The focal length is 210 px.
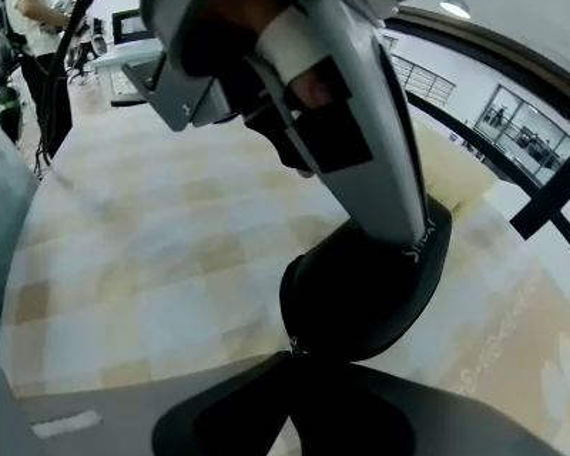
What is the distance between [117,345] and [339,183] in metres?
0.141

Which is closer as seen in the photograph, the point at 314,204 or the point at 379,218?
the point at 379,218

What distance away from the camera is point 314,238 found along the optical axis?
0.548 feet

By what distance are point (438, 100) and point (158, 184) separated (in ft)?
21.229

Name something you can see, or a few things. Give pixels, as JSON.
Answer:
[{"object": "case", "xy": [362, 297]}]

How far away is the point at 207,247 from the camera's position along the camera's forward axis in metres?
0.148

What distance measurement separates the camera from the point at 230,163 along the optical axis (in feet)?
0.725

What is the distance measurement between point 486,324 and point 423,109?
560 mm

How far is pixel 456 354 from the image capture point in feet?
0.369

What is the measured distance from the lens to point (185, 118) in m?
0.104

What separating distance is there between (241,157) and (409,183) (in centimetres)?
19.5

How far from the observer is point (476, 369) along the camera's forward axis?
104 mm

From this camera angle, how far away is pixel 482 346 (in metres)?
0.116

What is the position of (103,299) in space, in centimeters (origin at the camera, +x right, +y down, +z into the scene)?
(-11.6, 4.3, 11.0)

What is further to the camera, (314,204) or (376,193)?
(314,204)

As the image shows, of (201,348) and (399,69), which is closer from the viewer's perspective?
(201,348)

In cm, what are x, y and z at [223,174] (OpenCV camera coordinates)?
(-6.0, -5.2, 20.6)

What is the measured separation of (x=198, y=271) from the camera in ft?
0.440
